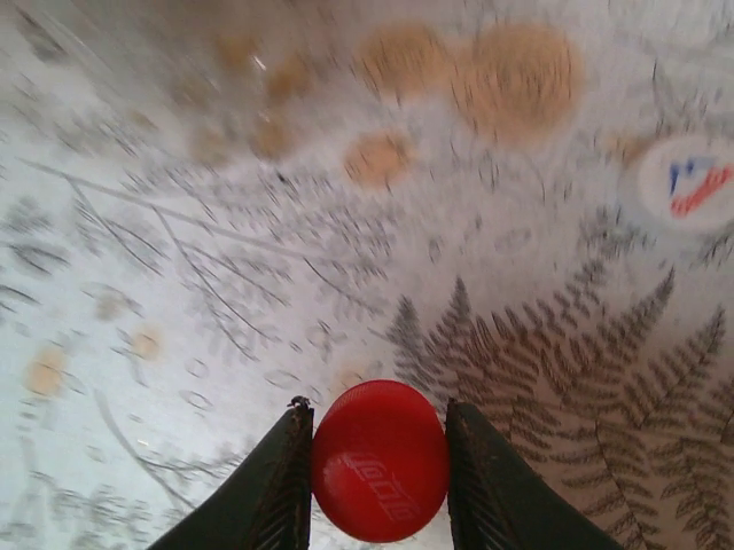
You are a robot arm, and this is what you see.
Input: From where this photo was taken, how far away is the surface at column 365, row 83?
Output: 16.3 cm
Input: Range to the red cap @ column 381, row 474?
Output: 8.5 cm
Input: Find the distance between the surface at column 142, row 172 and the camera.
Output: 17.0 cm
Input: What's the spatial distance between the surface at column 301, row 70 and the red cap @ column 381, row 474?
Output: 14.5 cm
